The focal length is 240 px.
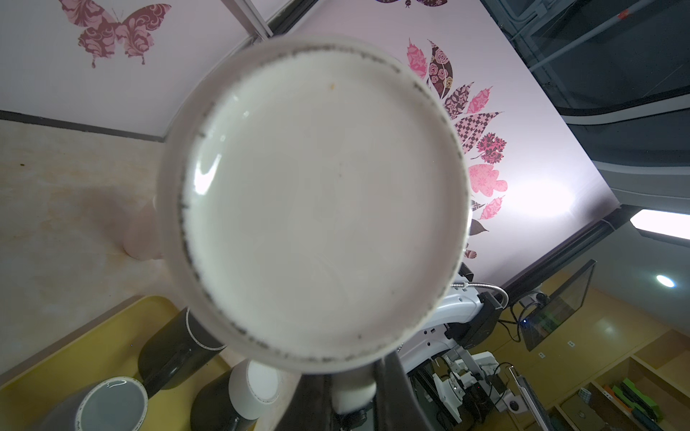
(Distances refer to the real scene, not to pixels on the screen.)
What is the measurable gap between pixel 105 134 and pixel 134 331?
0.44 meters

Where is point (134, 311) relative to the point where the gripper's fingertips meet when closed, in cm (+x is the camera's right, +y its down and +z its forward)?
(-32.6, 10.0, 27.2)

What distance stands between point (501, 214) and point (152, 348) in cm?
86.9

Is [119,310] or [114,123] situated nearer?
[119,310]

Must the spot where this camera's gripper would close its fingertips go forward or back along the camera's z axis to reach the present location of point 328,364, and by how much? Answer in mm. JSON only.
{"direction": "back", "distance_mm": 35}

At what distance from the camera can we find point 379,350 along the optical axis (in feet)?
0.20

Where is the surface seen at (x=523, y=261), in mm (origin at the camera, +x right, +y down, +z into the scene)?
(549, 162, 756)

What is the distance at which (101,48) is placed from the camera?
18.50 inches

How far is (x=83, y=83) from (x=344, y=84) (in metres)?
0.72

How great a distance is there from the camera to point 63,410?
0.654 feet

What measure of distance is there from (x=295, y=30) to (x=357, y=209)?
2.854 ft

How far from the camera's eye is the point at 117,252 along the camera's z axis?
1.329 feet

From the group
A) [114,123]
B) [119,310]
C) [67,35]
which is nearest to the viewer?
[119,310]

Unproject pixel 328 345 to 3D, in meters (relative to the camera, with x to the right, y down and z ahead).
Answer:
(-0.005, 0.033, 0.061)

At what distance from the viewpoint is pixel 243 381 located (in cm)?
33.6

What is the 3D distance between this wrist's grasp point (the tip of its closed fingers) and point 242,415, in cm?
35.2

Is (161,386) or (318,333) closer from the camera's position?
(318,333)

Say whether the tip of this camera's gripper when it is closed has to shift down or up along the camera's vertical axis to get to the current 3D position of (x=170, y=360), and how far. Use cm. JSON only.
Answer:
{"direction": "down", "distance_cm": 12.7}

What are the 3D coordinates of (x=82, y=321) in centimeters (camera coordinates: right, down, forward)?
(-34.7, 14.2, 31.5)

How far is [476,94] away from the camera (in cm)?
72.0

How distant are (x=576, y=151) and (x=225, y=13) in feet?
3.45

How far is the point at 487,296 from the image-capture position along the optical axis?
39.2cm

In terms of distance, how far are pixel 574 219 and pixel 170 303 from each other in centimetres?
104.3

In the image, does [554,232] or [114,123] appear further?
[554,232]

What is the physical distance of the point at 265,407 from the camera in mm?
342

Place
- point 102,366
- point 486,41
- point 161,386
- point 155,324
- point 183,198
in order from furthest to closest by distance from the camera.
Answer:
point 486,41 → point 155,324 → point 102,366 → point 161,386 → point 183,198

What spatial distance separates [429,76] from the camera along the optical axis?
0.73m
